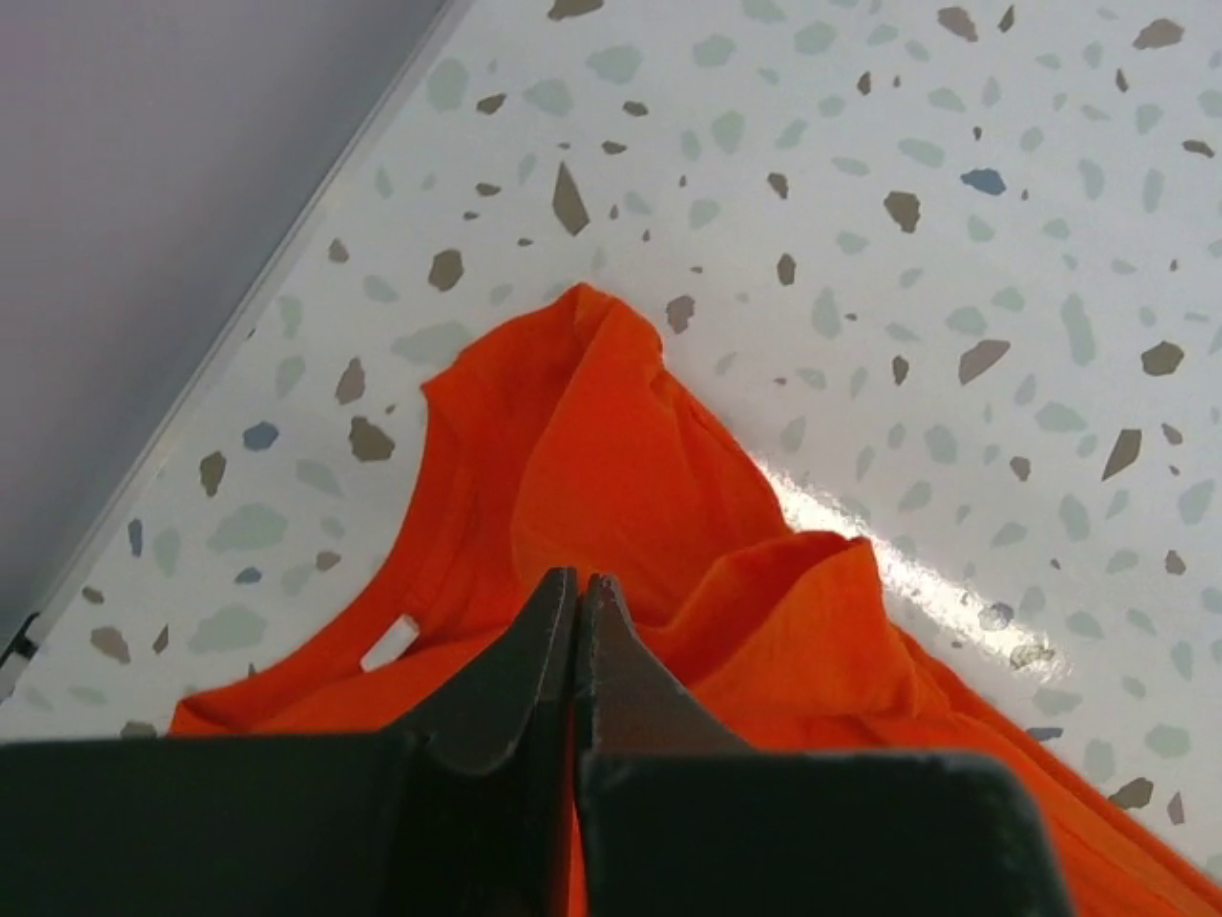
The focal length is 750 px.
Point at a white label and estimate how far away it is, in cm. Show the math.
Position in the image: (401, 635)
Endpoints: (370, 670), (413, 621)
Size in the image = √((413 − 370)² + (670 − 621)²) = 65 px
Physical size ≈ 2.7 cm
Distance from the camera = focal length × physical size ÷ size in the image = 750 × 2.7 ÷ 65 = 31.2 cm
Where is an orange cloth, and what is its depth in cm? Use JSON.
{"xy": [569, 457], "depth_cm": 30.3}
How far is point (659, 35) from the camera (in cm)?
32.9
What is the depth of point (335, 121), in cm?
33.0
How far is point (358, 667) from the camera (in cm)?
30.8
